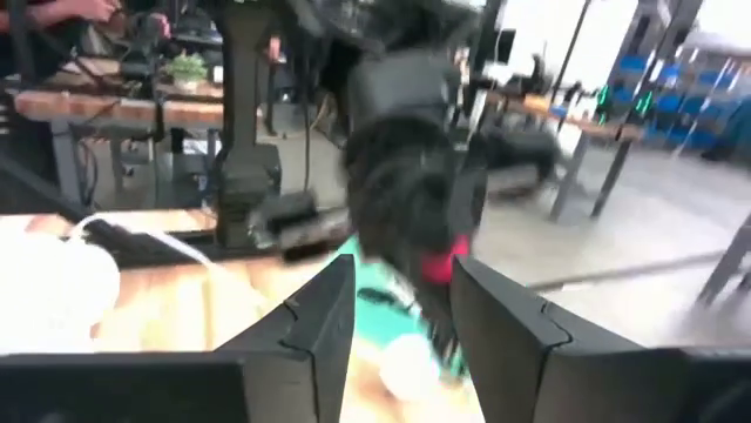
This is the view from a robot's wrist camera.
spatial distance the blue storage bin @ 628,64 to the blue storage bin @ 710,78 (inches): 56.5
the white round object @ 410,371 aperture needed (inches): 2.7
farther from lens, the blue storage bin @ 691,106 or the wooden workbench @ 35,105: blue storage bin
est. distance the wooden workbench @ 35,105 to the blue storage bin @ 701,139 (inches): 254.6
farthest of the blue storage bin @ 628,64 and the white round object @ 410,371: blue storage bin
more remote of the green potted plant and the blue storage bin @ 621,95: blue storage bin
